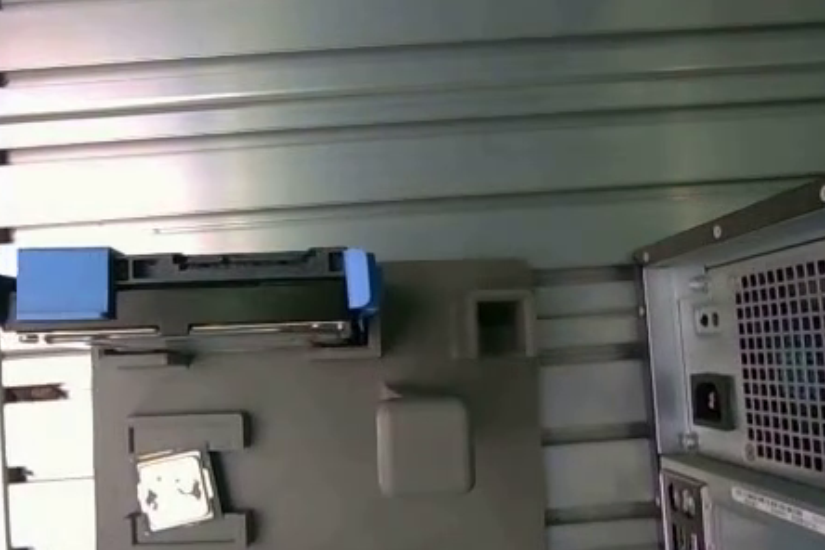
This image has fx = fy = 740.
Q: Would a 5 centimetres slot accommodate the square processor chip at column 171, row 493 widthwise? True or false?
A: True
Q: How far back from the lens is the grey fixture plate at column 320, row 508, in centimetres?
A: Approx. 35.6 centimetres
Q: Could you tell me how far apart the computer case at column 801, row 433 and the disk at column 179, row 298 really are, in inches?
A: Approx. 8.7 inches
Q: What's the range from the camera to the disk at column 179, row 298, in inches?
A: Approx. 8.3 inches
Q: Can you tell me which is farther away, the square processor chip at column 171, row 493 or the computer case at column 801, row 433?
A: The square processor chip
